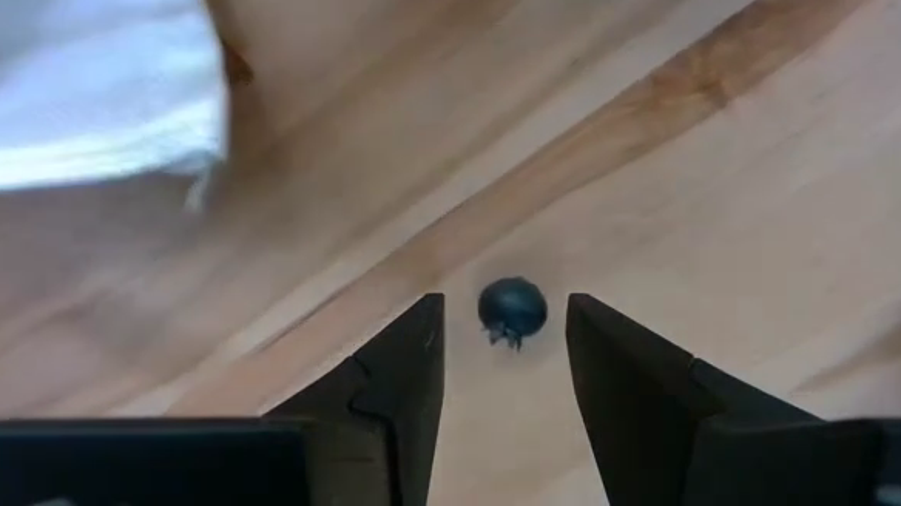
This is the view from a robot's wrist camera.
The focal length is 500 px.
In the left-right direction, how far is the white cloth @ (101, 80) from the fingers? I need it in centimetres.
Close to 7.1 cm left.
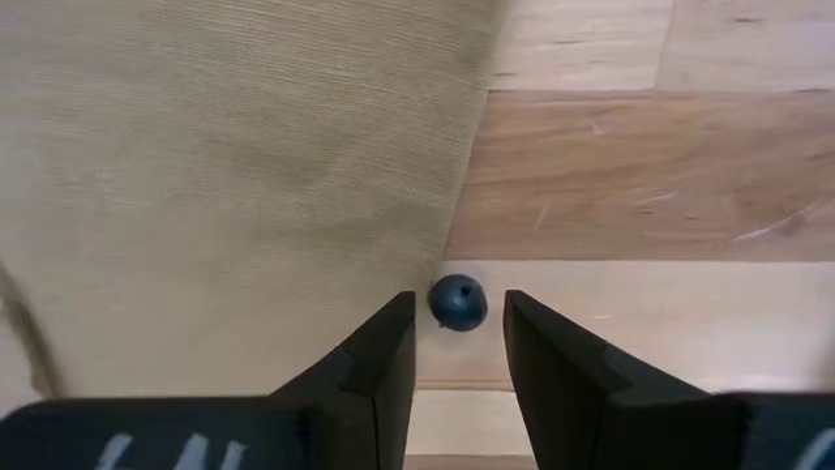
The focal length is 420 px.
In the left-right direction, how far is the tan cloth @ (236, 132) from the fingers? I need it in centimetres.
Close to 5.3 cm left.
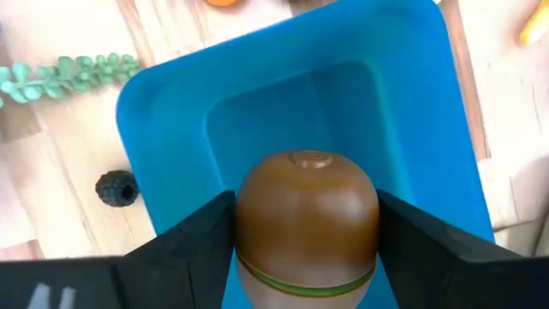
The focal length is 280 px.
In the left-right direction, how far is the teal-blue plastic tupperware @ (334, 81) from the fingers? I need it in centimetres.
Close to 2.1 cm right.
